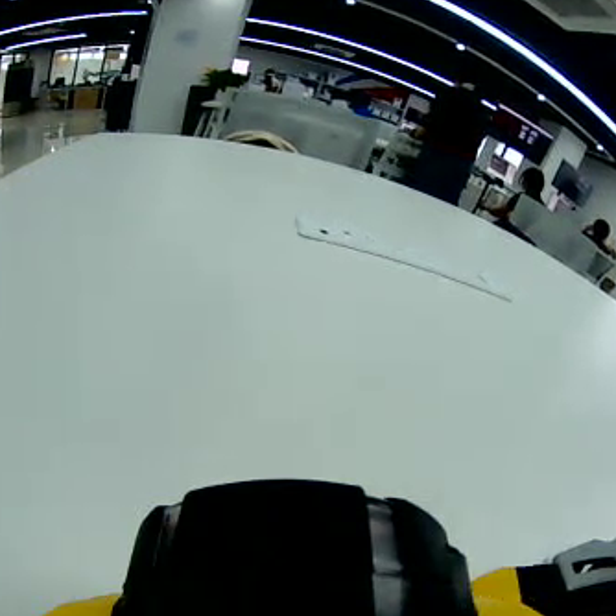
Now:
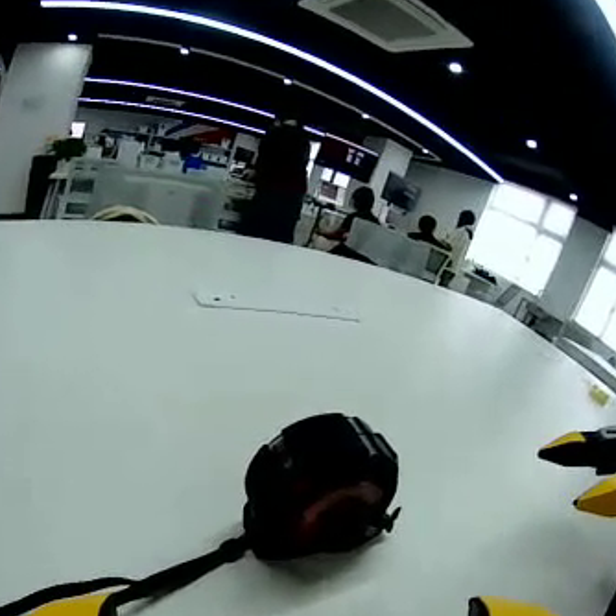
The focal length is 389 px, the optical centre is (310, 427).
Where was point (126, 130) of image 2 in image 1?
[293, 73]
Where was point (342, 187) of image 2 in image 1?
[512, 164]
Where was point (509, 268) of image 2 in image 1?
out of view
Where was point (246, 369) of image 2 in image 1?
[313, 323]
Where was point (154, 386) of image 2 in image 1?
[161, 323]
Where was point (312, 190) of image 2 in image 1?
[482, 163]
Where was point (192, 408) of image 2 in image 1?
[196, 365]
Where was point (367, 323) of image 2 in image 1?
[512, 304]
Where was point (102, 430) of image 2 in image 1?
[54, 375]
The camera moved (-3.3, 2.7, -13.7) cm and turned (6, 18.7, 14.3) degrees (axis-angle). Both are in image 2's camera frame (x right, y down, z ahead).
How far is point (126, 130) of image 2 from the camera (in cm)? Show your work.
In image 1: (293, 73)
Lens distortion: too large to triangulate
Depth ≈ 464.5 cm
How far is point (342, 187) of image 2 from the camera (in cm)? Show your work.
In image 1: (512, 164)
Lens distortion: too large to triangulate
Depth ≈ 334.6 cm
